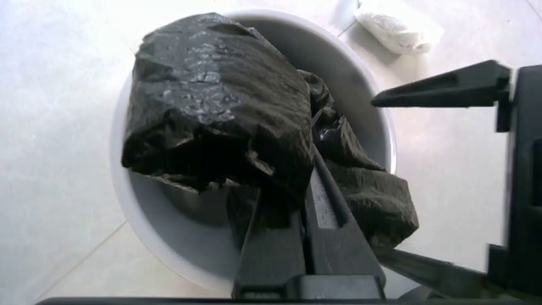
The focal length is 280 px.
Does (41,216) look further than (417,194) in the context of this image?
No

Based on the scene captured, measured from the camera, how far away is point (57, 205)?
0.388 meters

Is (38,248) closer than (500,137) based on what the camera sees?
Yes

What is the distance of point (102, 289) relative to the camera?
389 millimetres

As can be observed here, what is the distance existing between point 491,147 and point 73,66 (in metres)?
0.795

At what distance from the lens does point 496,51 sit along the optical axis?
23.67 inches

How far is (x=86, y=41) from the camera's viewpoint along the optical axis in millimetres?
429

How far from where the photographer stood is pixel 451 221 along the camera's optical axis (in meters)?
0.542

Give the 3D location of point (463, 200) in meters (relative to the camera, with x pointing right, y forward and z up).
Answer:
(0.395, 0.552, -0.096)

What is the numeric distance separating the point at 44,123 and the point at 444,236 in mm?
713

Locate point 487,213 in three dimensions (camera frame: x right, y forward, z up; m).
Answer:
(0.451, 0.561, -0.125)

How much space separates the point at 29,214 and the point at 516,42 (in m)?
0.973

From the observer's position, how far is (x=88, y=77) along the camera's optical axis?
421 mm

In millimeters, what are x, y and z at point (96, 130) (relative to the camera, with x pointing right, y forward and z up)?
(-255, 412, 34)

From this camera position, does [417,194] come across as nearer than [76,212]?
No

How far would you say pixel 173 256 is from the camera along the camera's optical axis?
18.8 centimetres

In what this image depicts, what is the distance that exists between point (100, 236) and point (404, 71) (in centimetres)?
60.8

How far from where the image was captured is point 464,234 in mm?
545

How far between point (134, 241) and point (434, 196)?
21.38 inches

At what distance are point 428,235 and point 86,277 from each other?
582 mm

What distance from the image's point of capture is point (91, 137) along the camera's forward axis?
1.341ft
